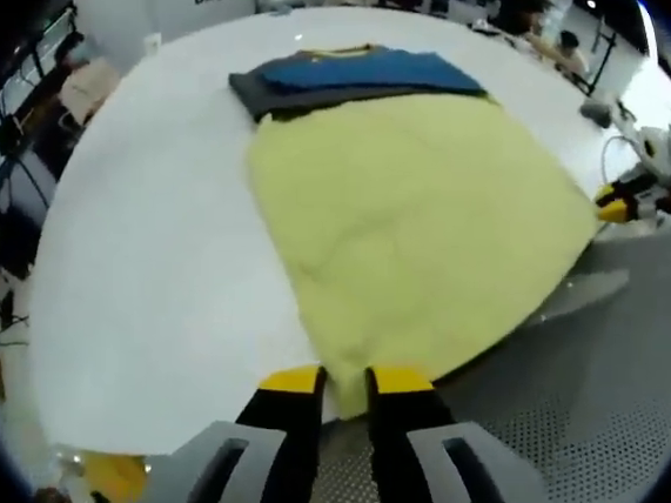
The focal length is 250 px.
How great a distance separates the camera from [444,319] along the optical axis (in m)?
0.14

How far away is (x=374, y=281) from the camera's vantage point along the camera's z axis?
148 millimetres

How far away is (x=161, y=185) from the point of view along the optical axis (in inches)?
7.19

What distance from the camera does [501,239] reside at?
0.540 feet

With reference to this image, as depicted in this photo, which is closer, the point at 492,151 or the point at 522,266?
the point at 522,266

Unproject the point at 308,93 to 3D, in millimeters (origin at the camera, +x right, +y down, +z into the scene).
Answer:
(-31, -173, 233)

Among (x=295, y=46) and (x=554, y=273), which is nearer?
(x=554, y=273)

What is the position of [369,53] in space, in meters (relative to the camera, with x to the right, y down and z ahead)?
(0.052, -0.321, 0.308)

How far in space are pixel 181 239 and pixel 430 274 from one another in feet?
0.57

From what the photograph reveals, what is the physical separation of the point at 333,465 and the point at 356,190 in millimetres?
180

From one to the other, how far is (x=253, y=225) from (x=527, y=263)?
8.26 inches

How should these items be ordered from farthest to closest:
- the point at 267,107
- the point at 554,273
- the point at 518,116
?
the point at 518,116 → the point at 267,107 → the point at 554,273

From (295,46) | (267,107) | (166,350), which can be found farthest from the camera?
(295,46)

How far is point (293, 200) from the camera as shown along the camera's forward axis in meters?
0.17

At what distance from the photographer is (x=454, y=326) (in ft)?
0.45

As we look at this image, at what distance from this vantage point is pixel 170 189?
180 millimetres

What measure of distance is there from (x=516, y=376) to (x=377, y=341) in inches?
4.17

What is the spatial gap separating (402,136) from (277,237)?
5.81 inches

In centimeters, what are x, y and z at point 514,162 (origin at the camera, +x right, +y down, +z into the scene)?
(19.5, -9.9, 21.1)

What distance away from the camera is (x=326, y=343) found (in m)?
0.13

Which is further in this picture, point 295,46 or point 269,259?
point 295,46

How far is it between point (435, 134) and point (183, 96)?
0.34 meters

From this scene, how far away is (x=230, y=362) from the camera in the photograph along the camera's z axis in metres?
0.12
